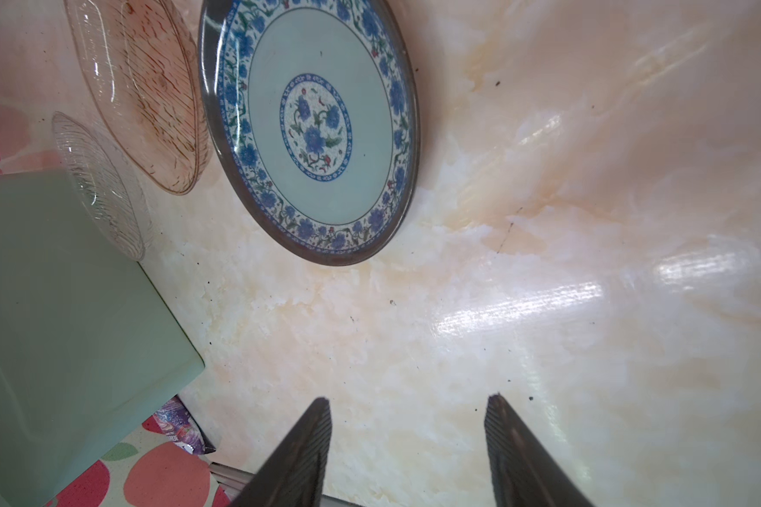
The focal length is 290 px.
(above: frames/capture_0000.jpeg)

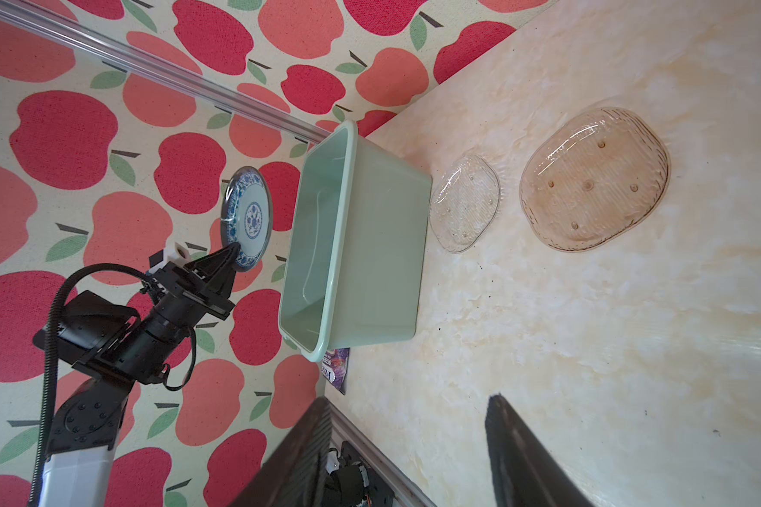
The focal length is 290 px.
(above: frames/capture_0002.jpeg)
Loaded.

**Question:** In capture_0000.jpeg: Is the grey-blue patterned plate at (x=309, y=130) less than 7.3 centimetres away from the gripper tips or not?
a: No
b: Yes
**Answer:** a: No

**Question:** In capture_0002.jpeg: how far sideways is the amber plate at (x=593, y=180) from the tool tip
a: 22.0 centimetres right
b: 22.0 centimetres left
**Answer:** a: 22.0 centimetres right

